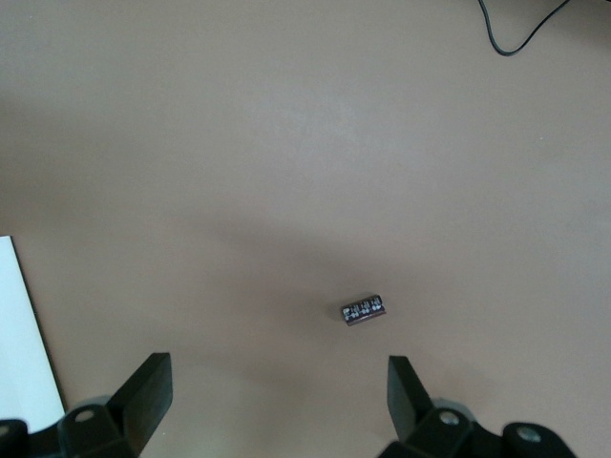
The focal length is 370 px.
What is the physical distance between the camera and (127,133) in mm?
557

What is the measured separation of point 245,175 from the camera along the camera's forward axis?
1.835ft

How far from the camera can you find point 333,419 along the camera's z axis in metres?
0.610

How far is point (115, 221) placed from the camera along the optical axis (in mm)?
577

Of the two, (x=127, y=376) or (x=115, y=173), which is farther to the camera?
(x=127, y=376)

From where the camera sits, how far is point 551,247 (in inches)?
21.91

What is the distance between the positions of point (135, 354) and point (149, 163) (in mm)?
315

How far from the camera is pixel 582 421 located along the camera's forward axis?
0.594 metres

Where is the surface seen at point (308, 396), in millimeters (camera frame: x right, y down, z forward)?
(2, 273, 606)

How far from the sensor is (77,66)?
0.546 m

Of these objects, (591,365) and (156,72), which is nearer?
(156,72)

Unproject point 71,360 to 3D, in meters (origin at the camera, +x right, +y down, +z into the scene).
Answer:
(-0.398, 0.218, 0.615)

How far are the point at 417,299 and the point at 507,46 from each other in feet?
1.279

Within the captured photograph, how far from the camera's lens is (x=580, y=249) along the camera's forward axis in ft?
1.822

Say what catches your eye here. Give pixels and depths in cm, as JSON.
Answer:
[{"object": "black cylinder", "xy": [363, 309], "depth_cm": 56.0}]

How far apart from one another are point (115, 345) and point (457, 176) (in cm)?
60.8

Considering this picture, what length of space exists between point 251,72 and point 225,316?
37.7cm

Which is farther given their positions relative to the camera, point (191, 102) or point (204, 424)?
point (204, 424)
